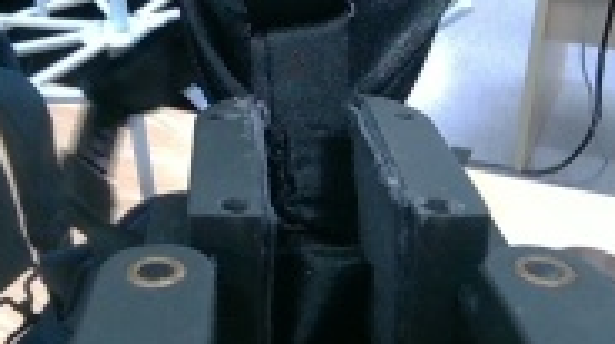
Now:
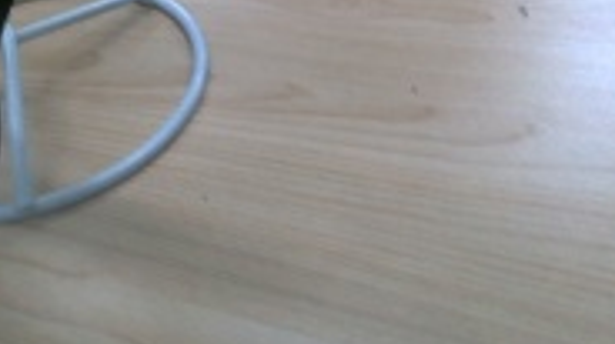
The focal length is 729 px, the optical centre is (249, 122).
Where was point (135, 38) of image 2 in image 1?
out of view
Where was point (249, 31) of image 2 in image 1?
out of view
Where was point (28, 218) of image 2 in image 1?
out of view
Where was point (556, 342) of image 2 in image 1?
out of view
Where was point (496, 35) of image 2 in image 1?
out of view
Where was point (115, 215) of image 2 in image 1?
out of view
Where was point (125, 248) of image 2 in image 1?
out of view
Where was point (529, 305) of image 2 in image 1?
out of view
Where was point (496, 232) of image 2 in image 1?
out of view
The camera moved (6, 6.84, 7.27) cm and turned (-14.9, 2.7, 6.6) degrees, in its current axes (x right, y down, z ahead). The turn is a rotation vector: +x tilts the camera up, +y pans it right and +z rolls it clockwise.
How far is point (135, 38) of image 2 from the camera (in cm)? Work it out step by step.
Same point in image 1: out of view, so can't triangulate
Depth ~ 30.1 cm
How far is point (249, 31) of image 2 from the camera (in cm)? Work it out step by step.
Same point in image 1: out of view, so can't triangulate
Depth ~ 29.5 cm
